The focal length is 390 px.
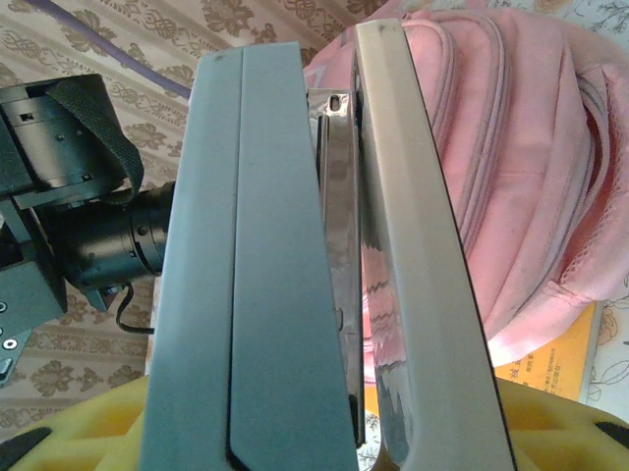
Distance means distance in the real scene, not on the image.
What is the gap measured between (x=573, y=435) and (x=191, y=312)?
0.06 m

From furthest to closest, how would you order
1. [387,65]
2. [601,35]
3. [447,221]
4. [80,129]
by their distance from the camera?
[601,35] → [80,129] → [387,65] → [447,221]

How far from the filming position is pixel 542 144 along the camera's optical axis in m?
0.23

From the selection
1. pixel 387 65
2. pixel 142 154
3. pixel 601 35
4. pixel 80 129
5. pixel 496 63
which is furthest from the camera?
pixel 142 154

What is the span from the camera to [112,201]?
8.93 inches

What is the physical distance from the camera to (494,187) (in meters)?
0.23

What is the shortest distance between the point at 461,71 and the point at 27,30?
58.0cm

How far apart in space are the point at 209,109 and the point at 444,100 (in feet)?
0.62

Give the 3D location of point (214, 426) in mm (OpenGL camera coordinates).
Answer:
(-14, -26, -52)

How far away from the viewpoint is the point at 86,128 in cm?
20.2

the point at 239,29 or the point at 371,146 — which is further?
the point at 239,29

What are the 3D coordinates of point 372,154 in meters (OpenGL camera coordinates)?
(0.012, 0.017, -0.081)

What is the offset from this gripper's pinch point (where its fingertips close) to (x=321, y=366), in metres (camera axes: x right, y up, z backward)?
(-0.001, 0.016, 0.037)

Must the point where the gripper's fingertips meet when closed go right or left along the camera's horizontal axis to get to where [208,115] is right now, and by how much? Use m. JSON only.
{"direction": "left", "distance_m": 0.025}

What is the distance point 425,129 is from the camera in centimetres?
8.0

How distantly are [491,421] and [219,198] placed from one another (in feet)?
0.19

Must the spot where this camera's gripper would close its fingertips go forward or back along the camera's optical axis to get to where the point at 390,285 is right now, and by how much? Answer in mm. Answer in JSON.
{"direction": "back", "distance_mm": 25}

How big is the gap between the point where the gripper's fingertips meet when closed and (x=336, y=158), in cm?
5.5

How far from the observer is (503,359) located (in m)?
0.26

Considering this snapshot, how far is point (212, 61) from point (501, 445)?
0.10 m

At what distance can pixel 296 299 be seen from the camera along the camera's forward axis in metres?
0.06

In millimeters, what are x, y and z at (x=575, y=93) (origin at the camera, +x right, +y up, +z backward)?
(162, 89, -237)

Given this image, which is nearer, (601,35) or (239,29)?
(601,35)

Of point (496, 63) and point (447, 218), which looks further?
point (496, 63)

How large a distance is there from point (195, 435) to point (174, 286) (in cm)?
2.3

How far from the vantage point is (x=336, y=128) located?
10.2 cm

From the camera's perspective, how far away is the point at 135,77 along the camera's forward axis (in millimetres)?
589
